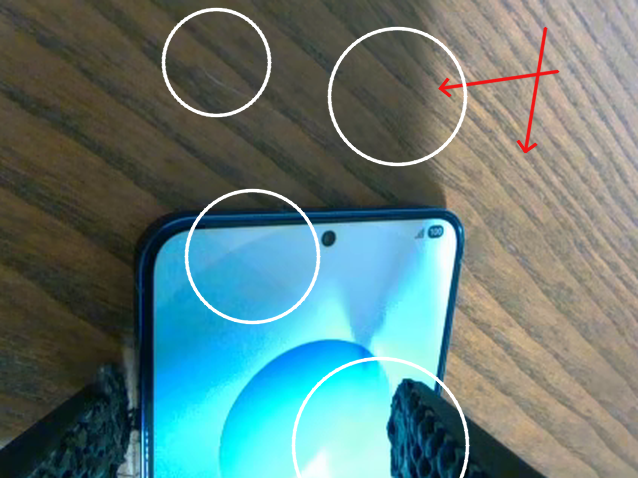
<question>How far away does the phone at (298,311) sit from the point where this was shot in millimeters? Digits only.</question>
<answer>102</answer>
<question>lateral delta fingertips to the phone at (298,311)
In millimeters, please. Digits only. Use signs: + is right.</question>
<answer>+9</answer>
